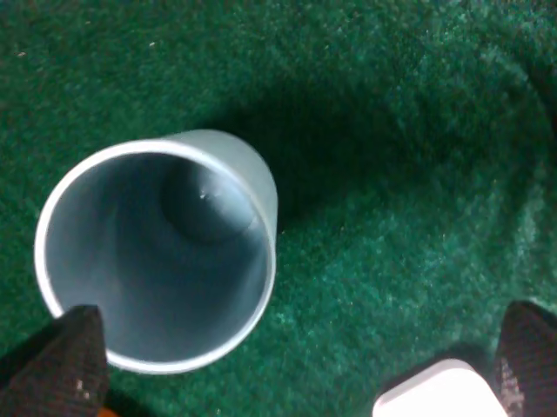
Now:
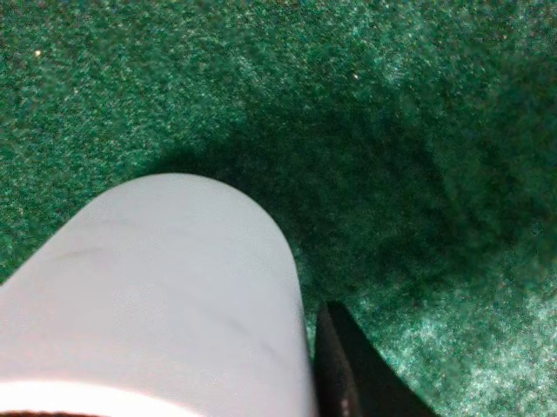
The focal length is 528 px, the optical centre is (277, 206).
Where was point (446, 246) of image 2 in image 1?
[401, 165]
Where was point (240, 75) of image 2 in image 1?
[272, 57]
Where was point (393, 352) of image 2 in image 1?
[371, 239]
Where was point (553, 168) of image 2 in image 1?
[464, 112]
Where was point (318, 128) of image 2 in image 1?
[319, 89]
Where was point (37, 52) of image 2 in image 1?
[152, 45]
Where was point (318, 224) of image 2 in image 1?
[320, 151]
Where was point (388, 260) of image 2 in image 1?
[365, 175]
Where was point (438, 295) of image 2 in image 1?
[397, 198]
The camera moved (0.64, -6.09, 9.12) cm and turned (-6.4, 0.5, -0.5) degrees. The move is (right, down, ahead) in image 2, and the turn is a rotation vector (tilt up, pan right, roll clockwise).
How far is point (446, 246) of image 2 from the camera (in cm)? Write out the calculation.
Same point in image 1: (401, 165)
Lens distortion: small
Corrected for the turn = (401, 165) rotated by (6.4, -0.5, 0.5) degrees = (399, 106)
Shift in y = 106 − 246 = -140 px
Pixels from centre = 106 − 206 = -100 px
Depth = (focal length × move down − pixels from centre × move ahead) / shift = (528 × (-6.09) − (-100) × 9.12) / (-140) = (-3215.52 − (-912)) / (-140) = -2303.52 / (-140) = 16.5 cm
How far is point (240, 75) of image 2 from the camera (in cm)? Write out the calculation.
Same point in image 1: (272, 57)
Lens distortion: small
Corrected for the turn = (272, 57) rotated by (6.4, -0.5, 0.5) degrees = (269, -9)
Shift in y = -9 − 75 = -84 px
Pixels from centre = -9 − 206 = -215 px
Depth = (focal length × move down − pixels from centre × move ahead) / shift = (528 × (-6.09) − (-215) × 9.12) / (-84) = (-3215.52 − (-1960.8)) / (-84) = -1254.72 / (-84) = 14.9 cm
